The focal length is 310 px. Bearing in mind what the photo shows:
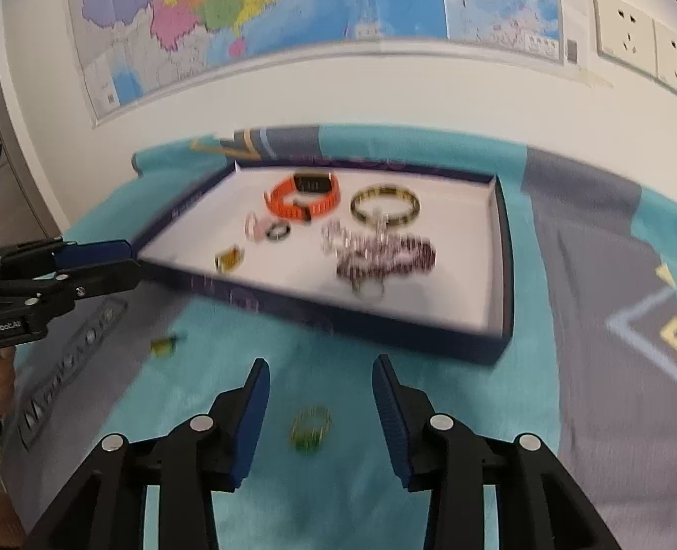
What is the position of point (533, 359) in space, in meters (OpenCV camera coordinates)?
(0.114, 0.047, 0.147)

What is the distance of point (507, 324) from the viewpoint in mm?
137

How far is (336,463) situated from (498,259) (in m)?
0.169

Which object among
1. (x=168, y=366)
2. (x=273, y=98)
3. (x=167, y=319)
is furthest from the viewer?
(x=273, y=98)

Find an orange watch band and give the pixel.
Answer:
[302, 195]

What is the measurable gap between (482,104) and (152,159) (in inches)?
22.21

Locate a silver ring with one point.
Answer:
[367,290]

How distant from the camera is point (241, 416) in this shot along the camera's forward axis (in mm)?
76

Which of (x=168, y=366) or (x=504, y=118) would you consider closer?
(x=168, y=366)

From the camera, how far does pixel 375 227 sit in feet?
0.818

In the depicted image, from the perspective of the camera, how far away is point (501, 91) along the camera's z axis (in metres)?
0.261

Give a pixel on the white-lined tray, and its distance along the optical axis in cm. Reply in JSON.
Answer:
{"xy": [442, 295], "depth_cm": 19.1}

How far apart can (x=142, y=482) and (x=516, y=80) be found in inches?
16.28

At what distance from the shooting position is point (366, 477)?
0.379 feet

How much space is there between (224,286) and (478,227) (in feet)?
0.675

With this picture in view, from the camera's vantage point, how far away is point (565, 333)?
155mm

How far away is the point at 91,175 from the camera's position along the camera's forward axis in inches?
26.32

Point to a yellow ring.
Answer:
[230,260]

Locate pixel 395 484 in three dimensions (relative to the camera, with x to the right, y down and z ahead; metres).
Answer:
(0.027, 0.093, 0.111)

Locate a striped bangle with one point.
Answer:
(384,206)

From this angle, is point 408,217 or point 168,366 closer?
point 168,366

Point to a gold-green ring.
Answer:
(310, 427)

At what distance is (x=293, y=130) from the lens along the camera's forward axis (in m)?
0.377
